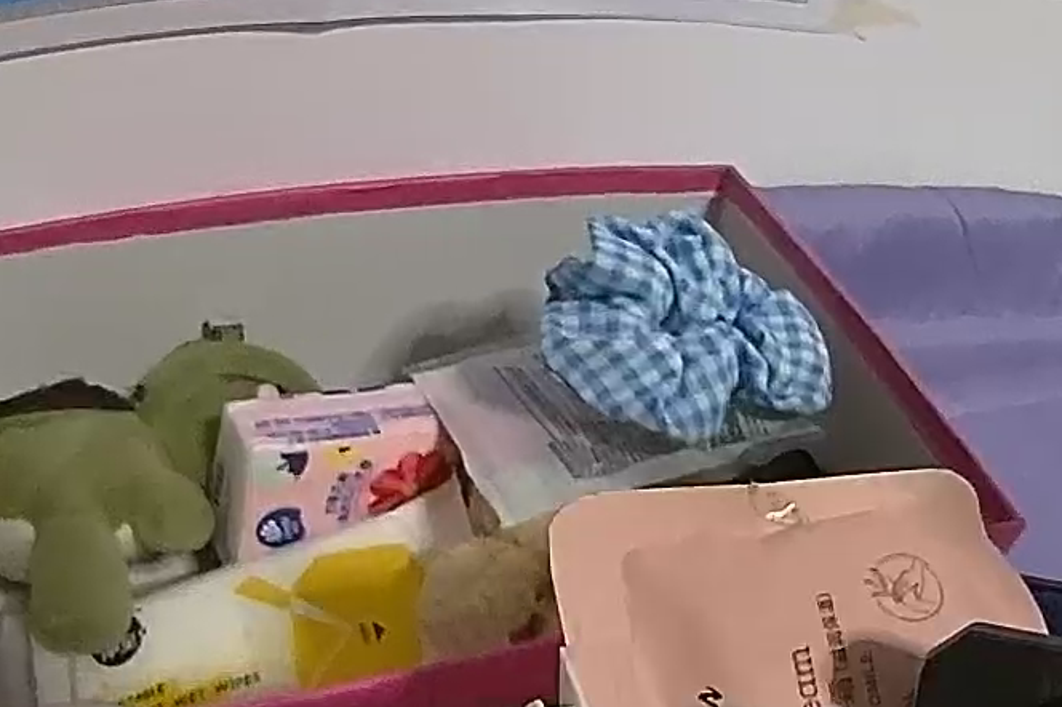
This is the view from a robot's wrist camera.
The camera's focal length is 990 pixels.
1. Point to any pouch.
(760, 693)
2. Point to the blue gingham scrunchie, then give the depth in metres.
(688, 325), 0.25 metres
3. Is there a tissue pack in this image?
Yes.
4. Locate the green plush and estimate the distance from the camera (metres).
(72, 485), 0.22 metres
